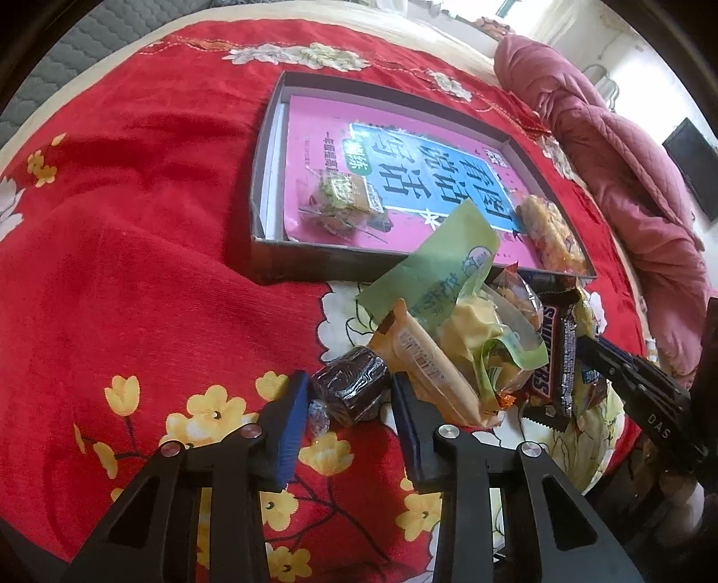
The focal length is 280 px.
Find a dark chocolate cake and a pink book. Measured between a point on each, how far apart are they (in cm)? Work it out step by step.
Dark chocolate cake: at (350, 389), depth ≈ 10.7 cm
Pink book: at (313, 134), depth ≈ 19.3 cm
Offset across the image ≈ 17.7 cm
Depth offset = 19.3 - 10.7 = 8.6 cm
Total distance = √(offset across the image² + depth offset²) = √(17.7² + 8.6²) = 19.7 cm
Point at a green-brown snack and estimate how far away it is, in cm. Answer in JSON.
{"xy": [345, 202], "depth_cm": 13.3}
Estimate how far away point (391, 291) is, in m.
0.13
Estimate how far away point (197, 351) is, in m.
0.10
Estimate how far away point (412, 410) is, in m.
0.09
